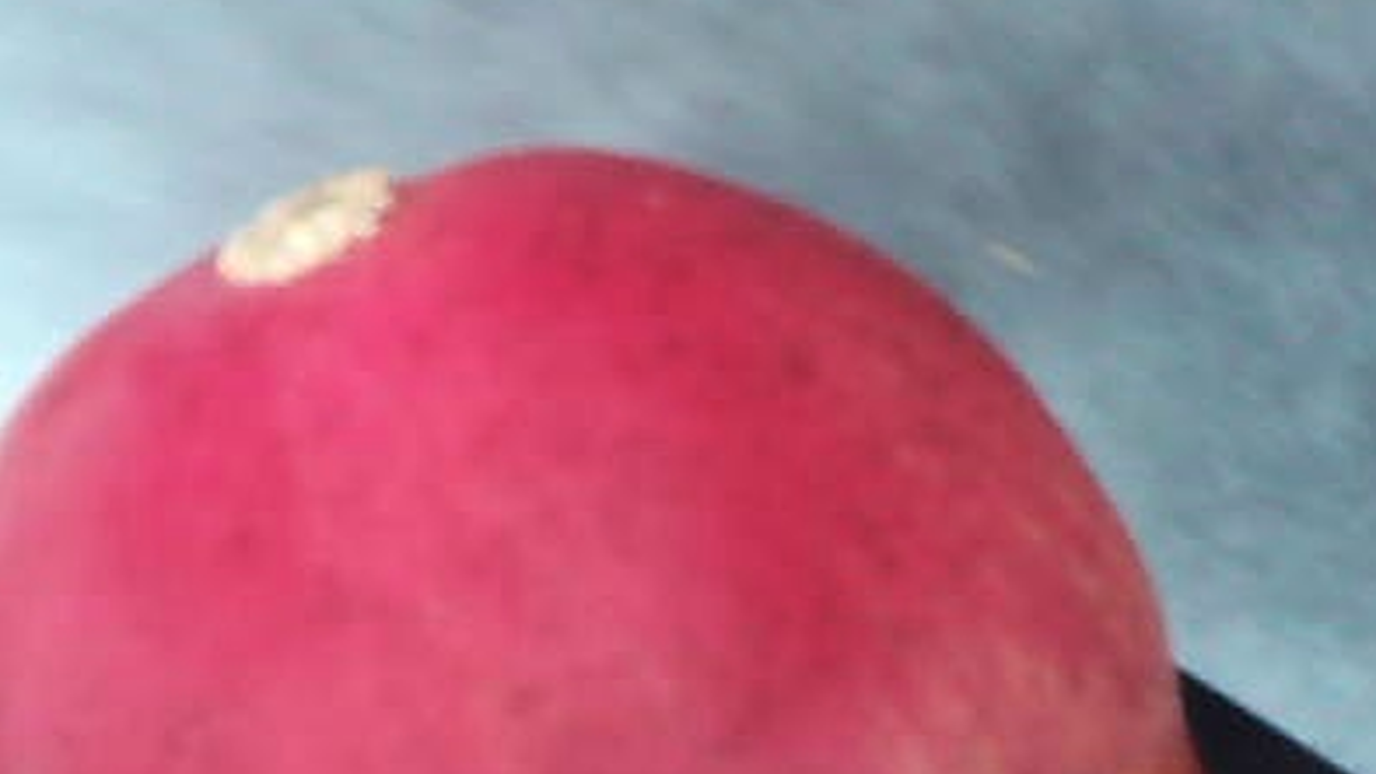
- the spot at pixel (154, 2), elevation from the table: 0 mm
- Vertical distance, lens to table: 130 mm
